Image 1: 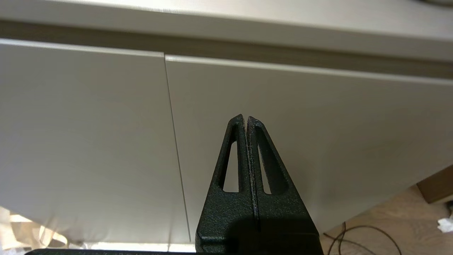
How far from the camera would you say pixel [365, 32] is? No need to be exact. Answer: Roughly 23 cm.
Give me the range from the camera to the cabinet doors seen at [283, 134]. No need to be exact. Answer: I'd say 35 cm.
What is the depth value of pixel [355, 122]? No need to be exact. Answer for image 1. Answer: It's about 33 cm away.
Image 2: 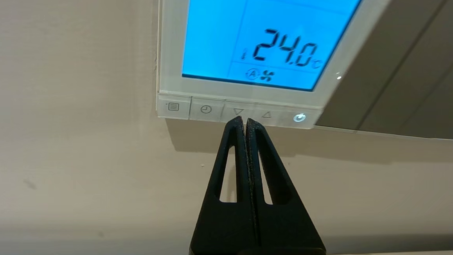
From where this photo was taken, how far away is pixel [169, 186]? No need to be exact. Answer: Estimated at 20 cm.
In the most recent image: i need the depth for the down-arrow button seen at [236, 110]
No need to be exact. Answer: It's 13 cm away.
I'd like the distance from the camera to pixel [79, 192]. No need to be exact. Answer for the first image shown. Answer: That's 53 cm.
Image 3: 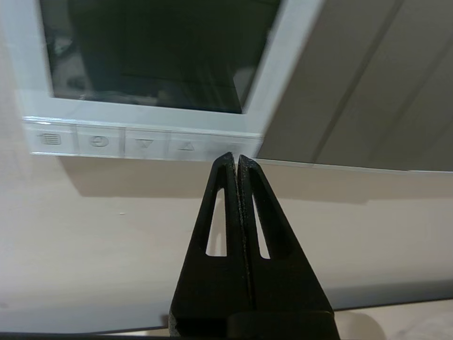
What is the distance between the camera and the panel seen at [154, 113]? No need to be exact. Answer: I'd say 11 cm.
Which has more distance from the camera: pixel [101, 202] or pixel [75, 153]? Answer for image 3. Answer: Pixel [101, 202] is farther.
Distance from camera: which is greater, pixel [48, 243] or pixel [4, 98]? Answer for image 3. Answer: Probably pixel [48, 243].
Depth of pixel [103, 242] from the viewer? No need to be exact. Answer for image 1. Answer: The depth is 94 cm.
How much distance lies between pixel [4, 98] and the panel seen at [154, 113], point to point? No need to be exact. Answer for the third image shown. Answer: Roughly 6 cm in a straight line.
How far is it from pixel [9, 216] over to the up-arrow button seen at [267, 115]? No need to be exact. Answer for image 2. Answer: Best guess: 23 cm.
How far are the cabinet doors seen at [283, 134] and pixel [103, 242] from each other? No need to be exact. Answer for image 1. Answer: I'd say 95 cm.
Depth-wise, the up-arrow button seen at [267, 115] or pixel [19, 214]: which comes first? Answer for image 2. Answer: Should be the up-arrow button seen at [267, 115].
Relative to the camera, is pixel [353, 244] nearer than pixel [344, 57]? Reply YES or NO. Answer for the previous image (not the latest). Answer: NO.
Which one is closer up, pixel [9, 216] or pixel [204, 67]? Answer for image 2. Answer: Going with pixel [204, 67].
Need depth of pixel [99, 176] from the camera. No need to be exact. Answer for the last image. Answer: I'd estimate 15 cm.
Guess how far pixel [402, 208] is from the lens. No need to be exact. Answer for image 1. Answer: About 122 cm.
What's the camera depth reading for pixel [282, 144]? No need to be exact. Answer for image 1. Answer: Looks like 38 cm.
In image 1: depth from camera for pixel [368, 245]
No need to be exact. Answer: Depth: 111 cm.
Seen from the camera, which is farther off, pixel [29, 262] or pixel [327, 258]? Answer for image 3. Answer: The farther one is pixel [327, 258].
